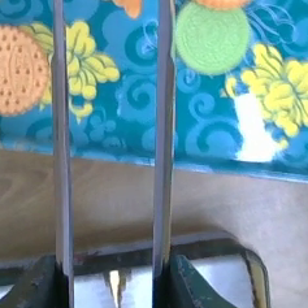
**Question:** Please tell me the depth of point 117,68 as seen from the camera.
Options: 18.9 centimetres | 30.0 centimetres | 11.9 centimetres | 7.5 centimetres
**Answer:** 30.0 centimetres

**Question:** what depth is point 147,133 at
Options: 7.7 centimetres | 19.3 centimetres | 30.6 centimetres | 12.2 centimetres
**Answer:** 30.6 centimetres

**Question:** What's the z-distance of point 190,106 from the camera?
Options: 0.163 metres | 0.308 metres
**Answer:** 0.308 metres

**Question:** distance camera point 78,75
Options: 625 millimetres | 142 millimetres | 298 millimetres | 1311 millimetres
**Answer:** 298 millimetres

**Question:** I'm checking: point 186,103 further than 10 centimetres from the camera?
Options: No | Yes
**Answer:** Yes

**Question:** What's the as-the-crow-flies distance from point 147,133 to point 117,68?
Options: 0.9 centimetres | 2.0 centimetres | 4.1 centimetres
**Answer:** 4.1 centimetres

